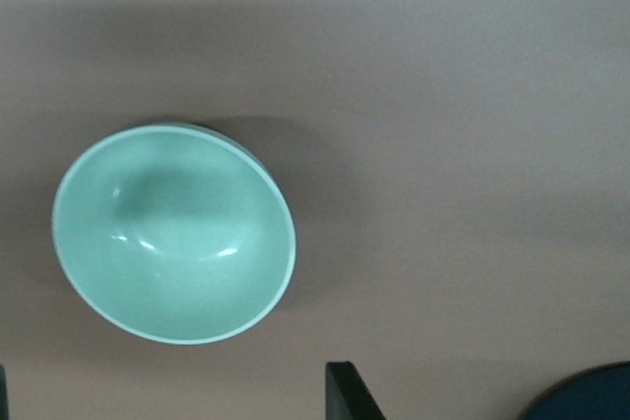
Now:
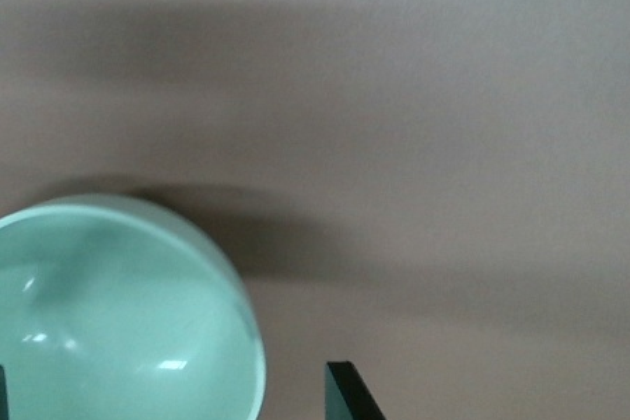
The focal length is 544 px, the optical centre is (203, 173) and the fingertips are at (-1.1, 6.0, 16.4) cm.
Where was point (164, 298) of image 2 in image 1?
[217, 203]
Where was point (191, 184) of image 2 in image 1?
[232, 115]
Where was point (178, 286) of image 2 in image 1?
[228, 192]
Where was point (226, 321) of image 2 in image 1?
[266, 215]
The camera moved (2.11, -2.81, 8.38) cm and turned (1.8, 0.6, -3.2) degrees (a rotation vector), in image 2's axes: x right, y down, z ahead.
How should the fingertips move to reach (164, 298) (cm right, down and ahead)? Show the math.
Match in image 1: (217, 203)
Lens distortion: small
With the camera's turn undone = (217, 203) rotated by (-1.8, -0.6, 3.2) degrees = (209, 221)
Shift in y = 221 - 298 = -77 px
Pixels from centre = 221 - 173 = 48 px
Depth = (focal length * move down - pixels from centre * move ahead) / shift = (544 * (-2.81) - 48 * 8.38) / (-77) = (-1528.64 - 402.24) / (-77) = -1930.88 / (-77) = 25.1 cm
Right of the camera = (x - centre x) * depth / focal length = (164 - 203) * 25.1 / 544 = -1.8 cm
Down from the camera = (y - centre y) * depth / focal length = (298 - 173) * 25.1 / 544 = 5.8 cm
Offset = (right, down, depth) - fingertips = (-1.8, 5.8, 25.1) - (-1.1, 6.0, 16.4) = (-0.7, -0.2, 8.7) cm
Would the fingertips close on that exact spot? no
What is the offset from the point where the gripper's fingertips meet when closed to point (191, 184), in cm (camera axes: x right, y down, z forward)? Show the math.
Match in image 1: (232, 115)
Lens distortion: small
With the camera's turn undone = (232, 115) rotated by (-1.8, -0.6, 3.2) degrees = (229, 134)
Shift in y = 134 - 184 = -50 px
Pixels from centre = 134 - 173 = -39 px
Depth = (focal length * move down - pixels from centre * move ahead) / shift = (544 * (-2.81) - (-39) * 8.38) / (-50) = (-1528.64 - (-326.82)) / (-50) = -1201.82 / (-50) = 24.0 cm
Right of the camera = (x - centre x) * depth / focal length = (191 - 203) * 24.0 / 544 = -0.5 cm
Down from the camera = (y - centre y) * depth / focal length = (184 - 173) * 24.0 / 544 = 0.5 cm
Offset = (right, down, depth) - fingertips = (-0.5, 0.5, 24.0) - (-1.1, 6.0, 16.4) = (0.6, -5.5, 7.6) cm
Would the fingertips close on that exact spot? no
